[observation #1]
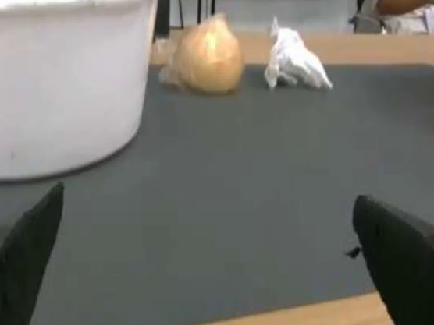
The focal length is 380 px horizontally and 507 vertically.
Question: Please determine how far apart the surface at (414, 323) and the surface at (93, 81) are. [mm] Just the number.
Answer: 220

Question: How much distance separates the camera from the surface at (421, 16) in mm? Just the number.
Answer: 1928

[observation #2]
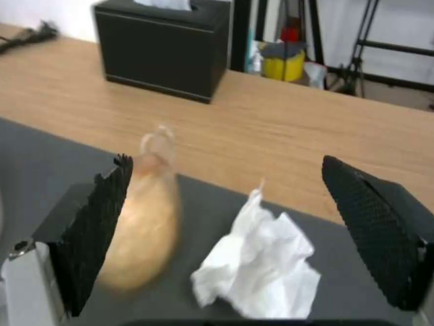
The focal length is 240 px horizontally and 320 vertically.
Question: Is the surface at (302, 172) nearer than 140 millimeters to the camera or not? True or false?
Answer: false

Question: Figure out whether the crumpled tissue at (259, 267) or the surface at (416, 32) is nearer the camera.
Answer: crumpled tissue at (259, 267)

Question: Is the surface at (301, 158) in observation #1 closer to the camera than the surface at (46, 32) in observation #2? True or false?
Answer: true

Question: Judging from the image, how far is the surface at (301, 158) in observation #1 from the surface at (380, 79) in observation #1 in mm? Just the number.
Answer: 302

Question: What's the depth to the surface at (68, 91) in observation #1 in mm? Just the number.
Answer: 247

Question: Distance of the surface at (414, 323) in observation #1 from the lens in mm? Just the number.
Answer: 103

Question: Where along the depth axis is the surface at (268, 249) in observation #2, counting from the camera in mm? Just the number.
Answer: 184

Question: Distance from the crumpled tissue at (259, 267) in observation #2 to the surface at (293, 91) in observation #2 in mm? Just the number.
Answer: 322

